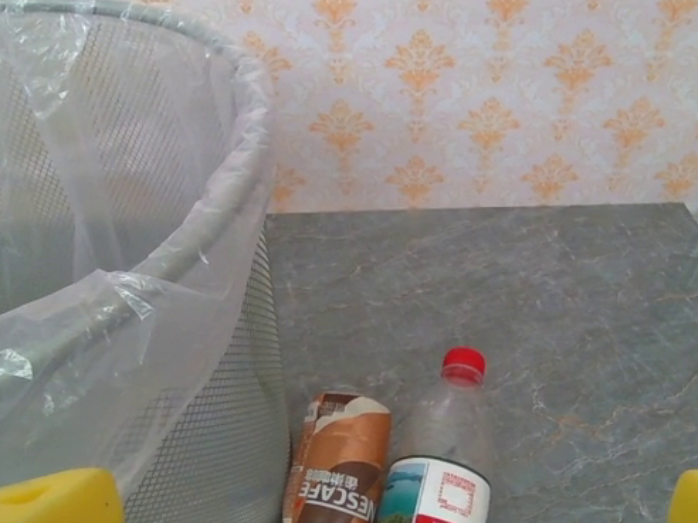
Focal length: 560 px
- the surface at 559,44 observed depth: 477 millimeters
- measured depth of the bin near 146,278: 153 millimeters
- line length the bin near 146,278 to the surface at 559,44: 446 millimeters
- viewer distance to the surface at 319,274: 535 millimeters
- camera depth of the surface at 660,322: 472 millimeters
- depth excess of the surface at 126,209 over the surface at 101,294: 214 millimeters
